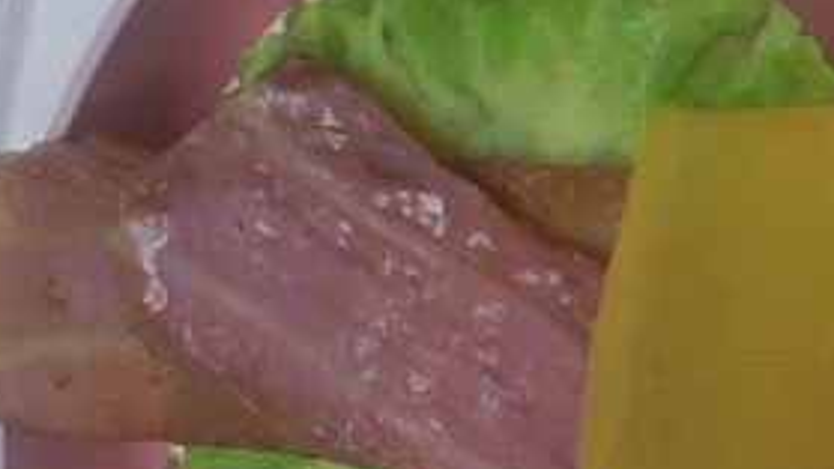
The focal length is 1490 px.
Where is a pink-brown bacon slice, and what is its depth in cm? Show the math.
Pixel: (330, 273)
Endpoints: (326, 455), (501, 213)
Apparent span = √((501 − 326)² + (455 − 213)²) = 299 px
Actual span ≈ 4.4 cm
Depth = focal length × actual span / apparent span = 1490 × 4.4 / 299 = 21.9 cm
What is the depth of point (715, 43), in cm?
19.1
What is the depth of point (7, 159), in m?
0.223
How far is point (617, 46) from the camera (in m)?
0.197
